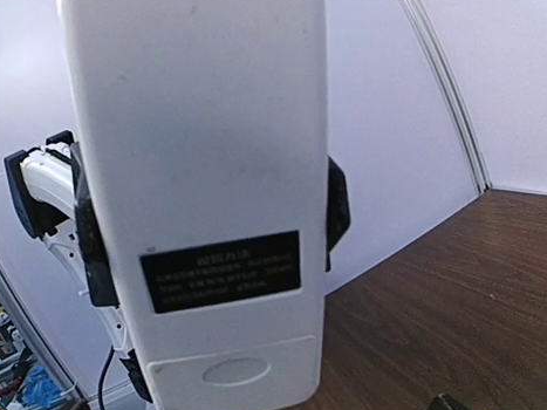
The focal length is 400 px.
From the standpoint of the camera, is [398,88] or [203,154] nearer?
[203,154]

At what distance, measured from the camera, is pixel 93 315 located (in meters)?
0.680

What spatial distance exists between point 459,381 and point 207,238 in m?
0.419

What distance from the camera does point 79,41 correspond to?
64 mm

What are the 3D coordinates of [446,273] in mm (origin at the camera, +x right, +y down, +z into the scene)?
(283, 110, 601)

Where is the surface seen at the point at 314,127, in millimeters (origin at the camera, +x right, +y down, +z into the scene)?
(9, -16, 82)

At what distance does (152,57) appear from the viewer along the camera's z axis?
67 mm

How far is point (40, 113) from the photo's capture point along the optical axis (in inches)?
24.16

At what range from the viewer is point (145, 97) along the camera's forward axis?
0.070 metres

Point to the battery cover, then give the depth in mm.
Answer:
(225, 373), 105 mm

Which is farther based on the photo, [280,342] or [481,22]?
[481,22]

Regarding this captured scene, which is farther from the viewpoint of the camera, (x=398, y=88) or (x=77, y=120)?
(x=398, y=88)

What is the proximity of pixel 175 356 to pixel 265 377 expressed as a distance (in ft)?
0.093

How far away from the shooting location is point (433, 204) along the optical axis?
84.1 centimetres

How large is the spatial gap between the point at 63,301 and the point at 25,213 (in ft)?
1.021

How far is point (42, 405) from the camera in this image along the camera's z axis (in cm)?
70.9

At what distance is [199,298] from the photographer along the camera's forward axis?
0.092 metres

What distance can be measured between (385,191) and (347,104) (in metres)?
0.194
